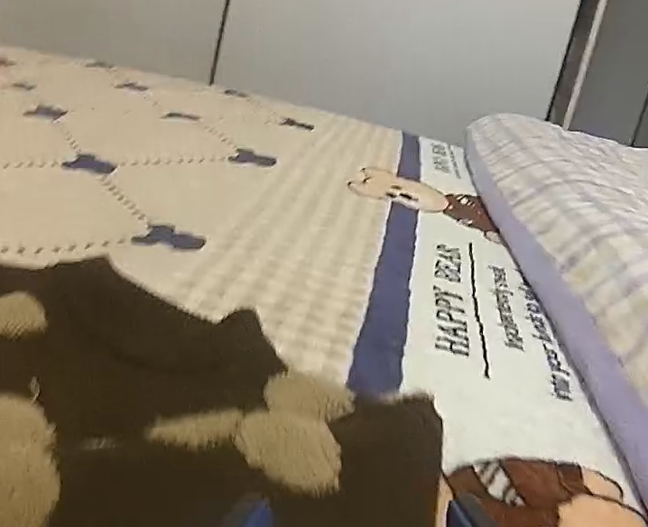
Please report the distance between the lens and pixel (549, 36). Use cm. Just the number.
156.2
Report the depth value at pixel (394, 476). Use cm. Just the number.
26.7
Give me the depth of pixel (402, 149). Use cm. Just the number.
109.9
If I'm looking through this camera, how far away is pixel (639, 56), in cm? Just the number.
314.8
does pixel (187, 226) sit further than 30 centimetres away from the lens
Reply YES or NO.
YES.
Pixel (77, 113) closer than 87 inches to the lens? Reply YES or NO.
YES.
